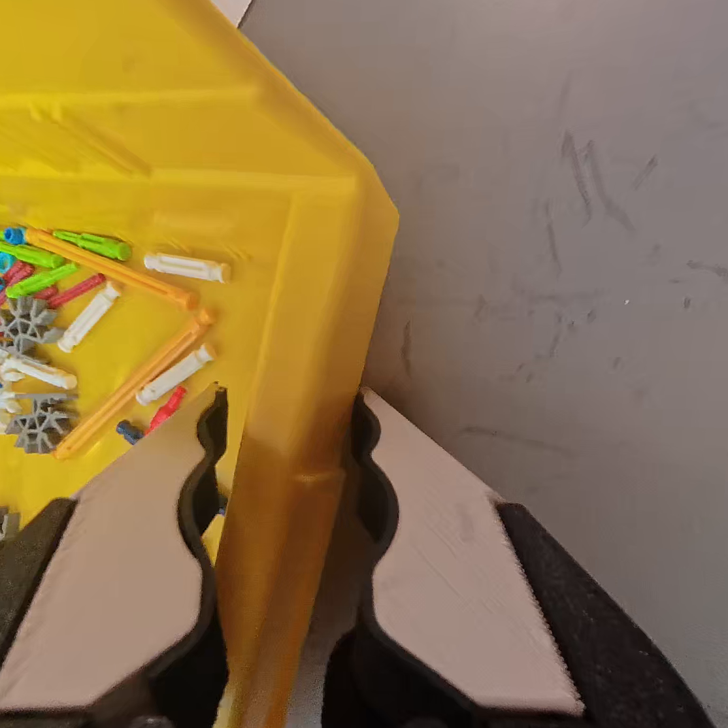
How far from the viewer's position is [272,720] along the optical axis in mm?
115

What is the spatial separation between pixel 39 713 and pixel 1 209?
0.587ft

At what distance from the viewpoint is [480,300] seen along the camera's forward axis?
147 mm

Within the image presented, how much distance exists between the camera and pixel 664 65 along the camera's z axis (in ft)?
0.462

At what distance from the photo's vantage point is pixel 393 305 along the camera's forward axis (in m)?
0.155

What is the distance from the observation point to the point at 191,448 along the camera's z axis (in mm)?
103

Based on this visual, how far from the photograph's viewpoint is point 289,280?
11.4cm

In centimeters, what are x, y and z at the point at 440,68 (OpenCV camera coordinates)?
(1.8, -7.5, 15.9)

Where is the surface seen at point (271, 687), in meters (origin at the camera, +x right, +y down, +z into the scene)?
(-0.022, 0.077, 0.112)

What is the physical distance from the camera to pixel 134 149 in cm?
11.8

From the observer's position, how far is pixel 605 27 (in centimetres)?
14.6

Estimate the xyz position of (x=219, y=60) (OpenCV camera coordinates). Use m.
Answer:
(-0.024, -0.046, 0.089)

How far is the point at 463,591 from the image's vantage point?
7.6 cm
